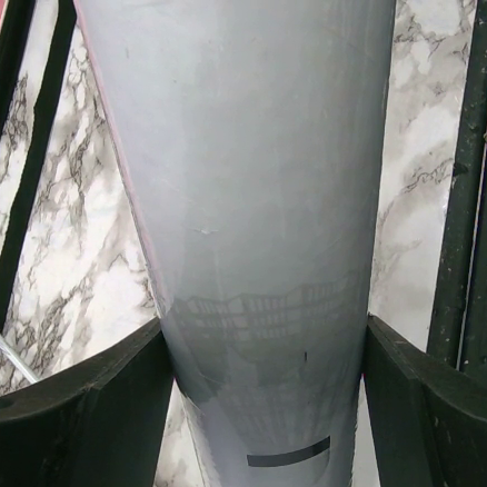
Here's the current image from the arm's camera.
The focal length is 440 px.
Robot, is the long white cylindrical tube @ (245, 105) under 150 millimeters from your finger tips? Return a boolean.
true
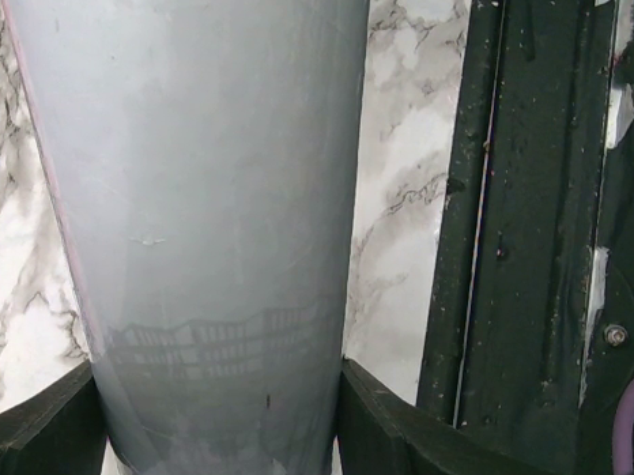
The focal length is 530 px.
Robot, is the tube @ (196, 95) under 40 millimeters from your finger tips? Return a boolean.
false
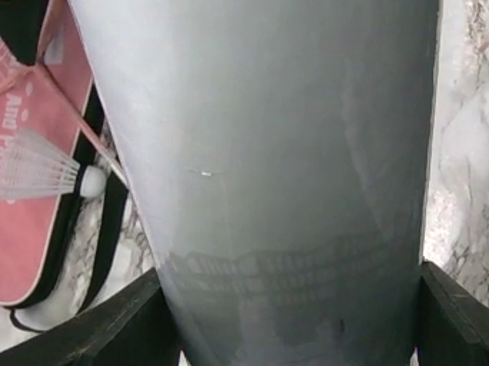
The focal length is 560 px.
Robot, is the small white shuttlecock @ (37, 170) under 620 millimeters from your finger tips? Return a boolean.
true
